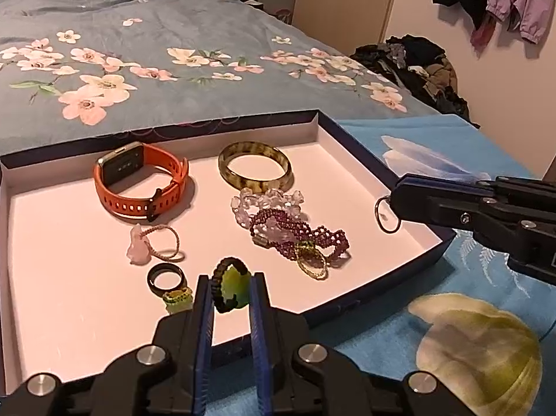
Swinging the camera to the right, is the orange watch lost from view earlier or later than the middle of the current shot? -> Earlier.
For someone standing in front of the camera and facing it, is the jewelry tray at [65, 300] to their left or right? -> Right.
